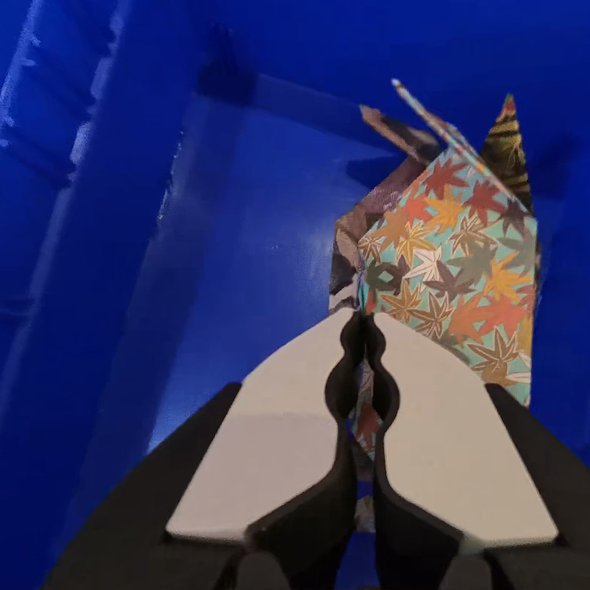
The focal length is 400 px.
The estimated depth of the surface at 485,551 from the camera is five centimetres.
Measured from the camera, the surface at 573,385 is thirteen centimetres away.
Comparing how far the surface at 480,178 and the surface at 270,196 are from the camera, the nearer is the surface at 480,178.
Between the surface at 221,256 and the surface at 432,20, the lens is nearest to the surface at 432,20.
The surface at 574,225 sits seventeen centimetres from the camera.
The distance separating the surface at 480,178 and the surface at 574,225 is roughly seven centimetres.
